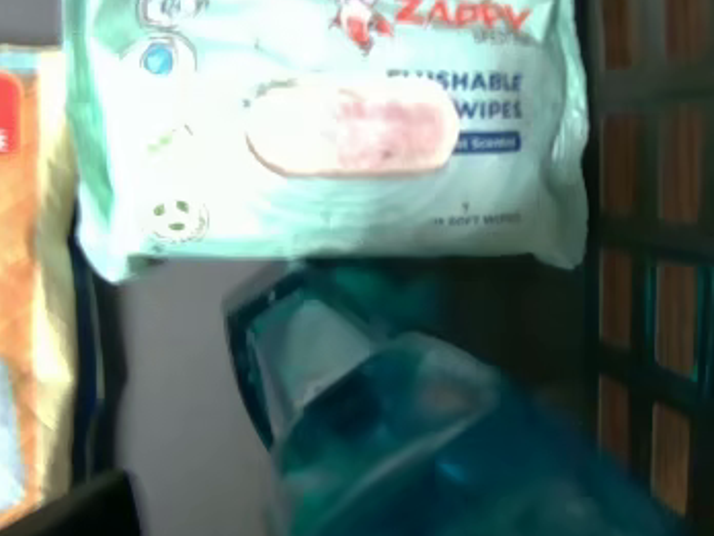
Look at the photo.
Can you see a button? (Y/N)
N
